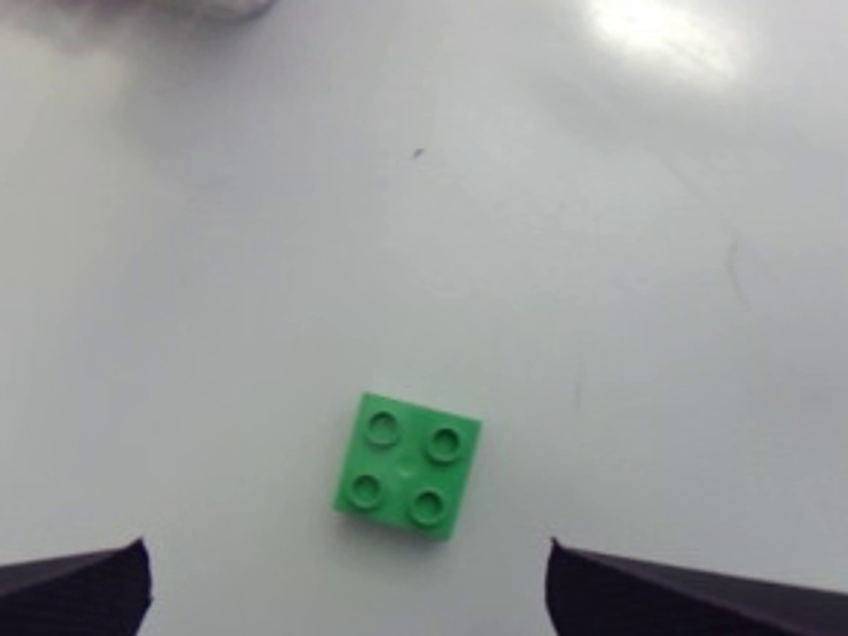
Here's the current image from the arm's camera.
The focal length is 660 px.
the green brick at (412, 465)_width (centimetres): 3.0
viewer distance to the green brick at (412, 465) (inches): 6.5
